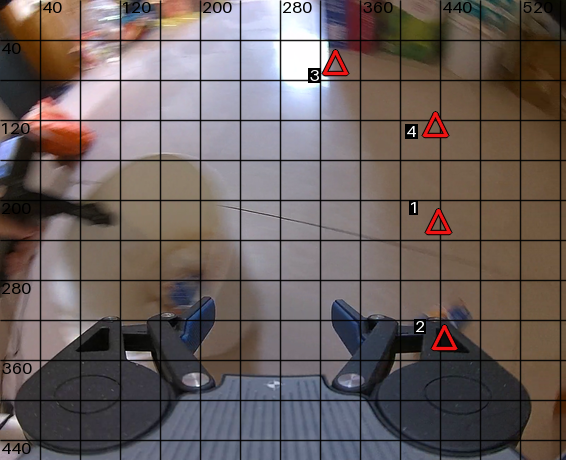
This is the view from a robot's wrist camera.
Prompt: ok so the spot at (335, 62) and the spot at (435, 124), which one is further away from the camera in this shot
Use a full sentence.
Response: Of the pair the spot at (335, 62) and the spot at (435, 124), the one farther out is the spot at (335, 62).

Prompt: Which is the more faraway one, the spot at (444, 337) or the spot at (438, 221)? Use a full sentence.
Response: As for the spot at (444, 337) and the spot at (438, 221), the farther away is the spot at (438, 221).

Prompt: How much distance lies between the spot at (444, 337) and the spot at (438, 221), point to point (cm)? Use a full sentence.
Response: Between the spot at (444, 337) and the spot at (438, 221), the distance is 51.4 centimetres.

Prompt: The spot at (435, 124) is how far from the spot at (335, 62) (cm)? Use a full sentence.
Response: distance from the spot at (335, 62) to the spot at (435, 124) is roughly 45.7 centimetres

